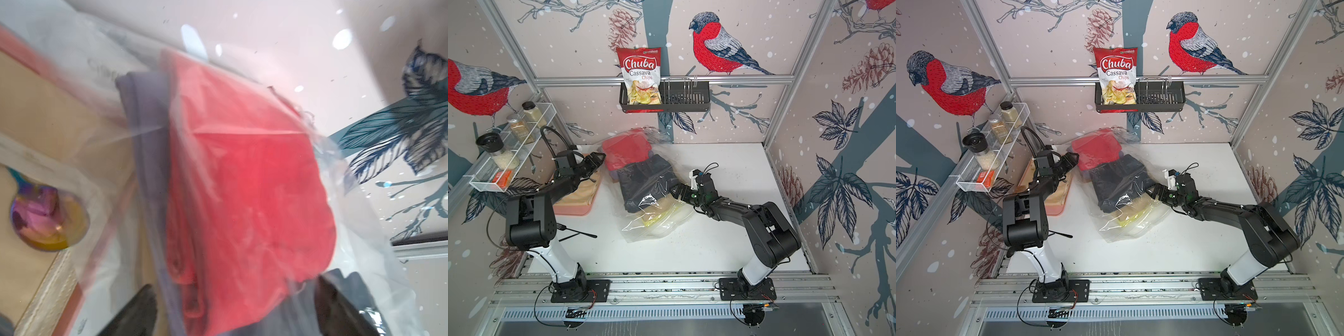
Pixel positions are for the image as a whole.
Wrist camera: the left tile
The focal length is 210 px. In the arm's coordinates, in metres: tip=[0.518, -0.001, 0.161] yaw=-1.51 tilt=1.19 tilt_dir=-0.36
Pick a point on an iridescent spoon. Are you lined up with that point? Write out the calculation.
Iridescent spoon: at (46, 221)
Going straight down, the gripper lands at: (117, 299)
Error right in the image: about -0.067 m
Error up in the image: about 0.043 m
Image right, in the arm's axes = (cos(yaw), sin(yaw)) = (cos(-1.51), sin(-1.51)) = (0.061, -0.998)
Image up, in the arm's axes = (-sin(yaw), cos(yaw)) = (0.998, 0.061)
Move = error right * image right + error up * image up = -0.067 * (0.061, -0.998) + 0.043 * (0.998, 0.061) = (0.039, 0.069) m
New position = tip + move = (0.518, -0.001) + (0.039, 0.069) = (0.557, 0.068) m
Length of the move = sqrt(0.039^2 + 0.069^2) = 0.079 m
Lined up (within 0.02 m)? 0.079 >= 0.02, so no
